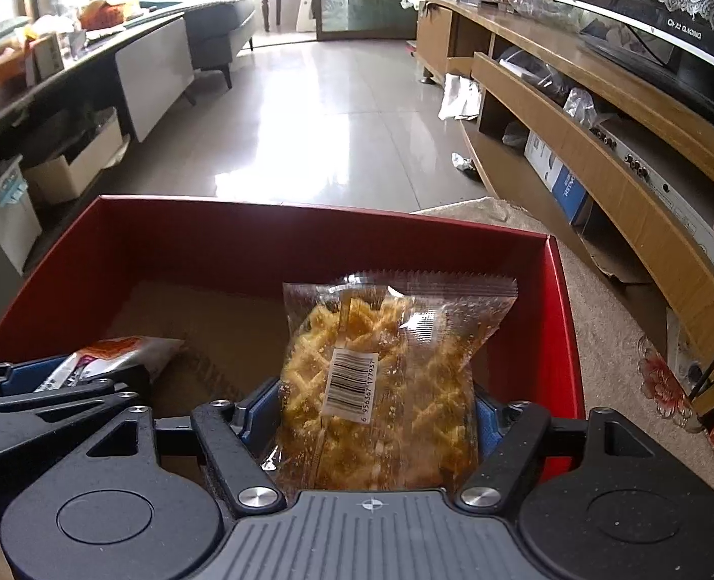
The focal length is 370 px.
Depth reading at the spot at pixel (611, 242)? In cm, please. Round it. Don't use digits.
=> forty-nine centimetres
Distance of the spot at pixel (256, 534) relative to the spot at pixel (404, 21)? In cm, please. Round it. Don't use digits.
=> two hundred seventy-six centimetres
how far away is the spot at pixel (551, 271) from the spot at pixel (611, 242)
In cm, please. Round it. Don't use digits.
=> forty-six centimetres
So how far away from us is the spot at pixel (551, 271) in this picture? In cm, please. Round it. Don't use digits.
=> fifteen centimetres
